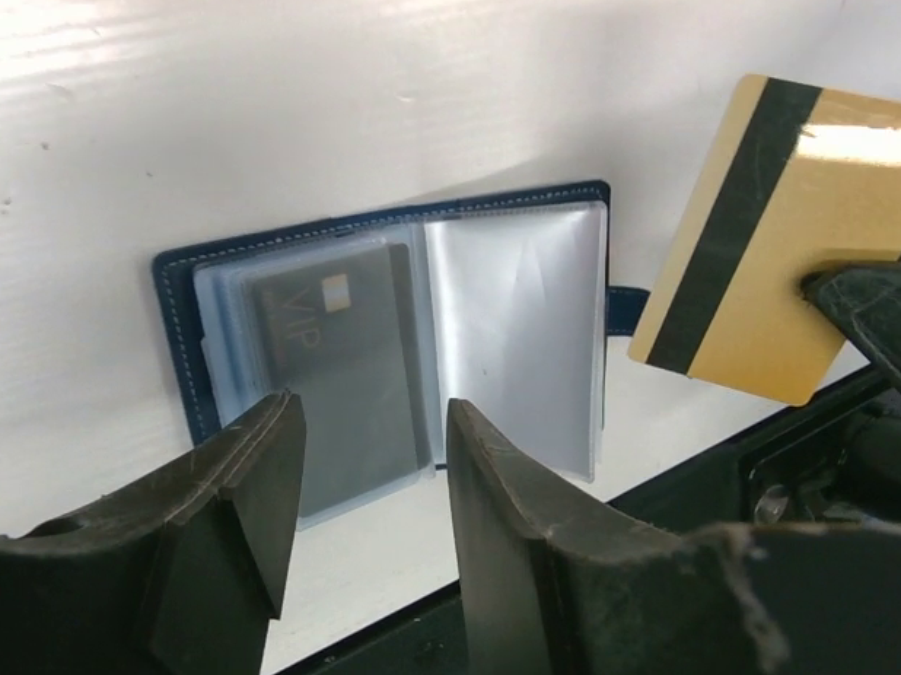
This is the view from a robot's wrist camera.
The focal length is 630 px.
If this photo were placed immediately to the right of another photo, would the pale yellow-beige credit card @ (831, 162) be closer to the join than to this photo's outer edge? Answer: no
Cropping away the half of the image with the pale yellow-beige credit card @ (831, 162), which half would be kept, right or left? Answer: left
